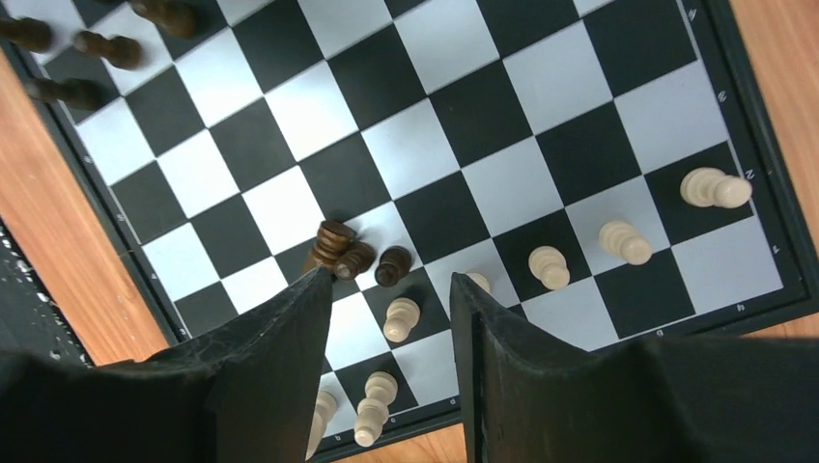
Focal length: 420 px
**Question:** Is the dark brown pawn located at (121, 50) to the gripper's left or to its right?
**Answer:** Left.

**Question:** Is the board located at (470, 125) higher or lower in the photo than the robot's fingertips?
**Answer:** Higher.

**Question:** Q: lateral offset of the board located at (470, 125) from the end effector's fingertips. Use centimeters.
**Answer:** Right: 4 centimeters.

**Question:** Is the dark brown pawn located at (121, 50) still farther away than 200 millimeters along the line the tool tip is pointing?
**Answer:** Nope.

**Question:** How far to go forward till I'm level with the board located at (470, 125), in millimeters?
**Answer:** 75 millimeters.

